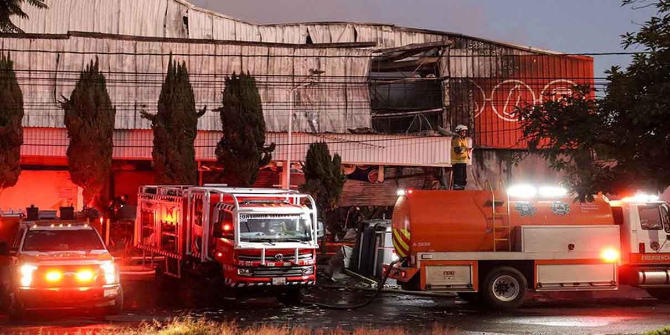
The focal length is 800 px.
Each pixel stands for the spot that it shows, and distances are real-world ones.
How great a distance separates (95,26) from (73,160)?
46.8ft

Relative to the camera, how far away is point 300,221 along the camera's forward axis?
20.7 meters

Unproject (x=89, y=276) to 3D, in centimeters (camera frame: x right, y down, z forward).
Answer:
(-525, 234, 1723)

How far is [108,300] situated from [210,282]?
3569mm

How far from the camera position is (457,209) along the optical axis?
20.6m

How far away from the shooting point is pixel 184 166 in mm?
35688

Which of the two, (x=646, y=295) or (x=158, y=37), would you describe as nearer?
(x=646, y=295)

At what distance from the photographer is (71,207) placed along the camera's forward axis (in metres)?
21.1

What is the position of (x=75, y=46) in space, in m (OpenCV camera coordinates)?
(-13.66, -6.37, 42.22)

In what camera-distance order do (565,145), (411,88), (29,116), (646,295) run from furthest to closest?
1. (411,88)
2. (29,116)
3. (646,295)
4. (565,145)

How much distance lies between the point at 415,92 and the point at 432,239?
28148mm

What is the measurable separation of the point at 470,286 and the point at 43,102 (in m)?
27.5

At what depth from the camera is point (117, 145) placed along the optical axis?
127ft

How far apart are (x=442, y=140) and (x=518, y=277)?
73.2 ft

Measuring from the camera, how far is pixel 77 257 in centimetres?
1734

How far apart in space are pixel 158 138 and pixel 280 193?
611 inches

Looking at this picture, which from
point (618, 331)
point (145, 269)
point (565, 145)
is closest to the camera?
point (565, 145)

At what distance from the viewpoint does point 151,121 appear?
3703cm

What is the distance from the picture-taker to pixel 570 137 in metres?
11.6

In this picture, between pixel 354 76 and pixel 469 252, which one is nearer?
pixel 469 252

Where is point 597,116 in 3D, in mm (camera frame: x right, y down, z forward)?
(3734, -733, 11445)

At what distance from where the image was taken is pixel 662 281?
21.4 meters

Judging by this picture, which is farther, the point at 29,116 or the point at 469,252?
the point at 29,116
